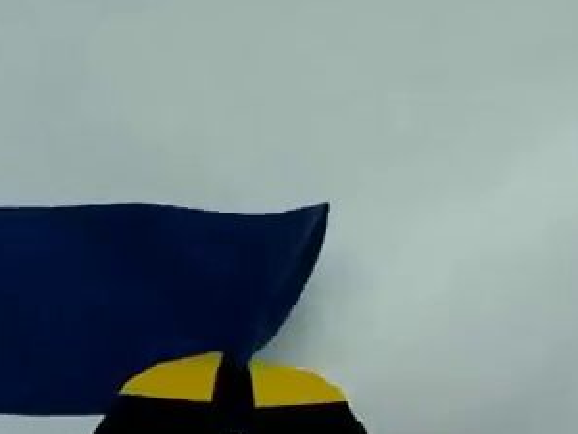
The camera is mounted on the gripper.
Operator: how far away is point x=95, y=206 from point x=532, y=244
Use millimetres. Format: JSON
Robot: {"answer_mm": 230}
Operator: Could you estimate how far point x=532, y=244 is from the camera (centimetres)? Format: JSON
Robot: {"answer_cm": 18.8}
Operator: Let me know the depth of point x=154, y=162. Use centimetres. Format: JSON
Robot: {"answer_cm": 21.0}
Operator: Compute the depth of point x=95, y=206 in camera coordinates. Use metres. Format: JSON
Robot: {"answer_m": 0.191}
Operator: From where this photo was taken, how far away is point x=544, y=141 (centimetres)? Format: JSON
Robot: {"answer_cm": 21.8}
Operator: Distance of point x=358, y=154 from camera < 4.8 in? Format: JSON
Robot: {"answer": false}
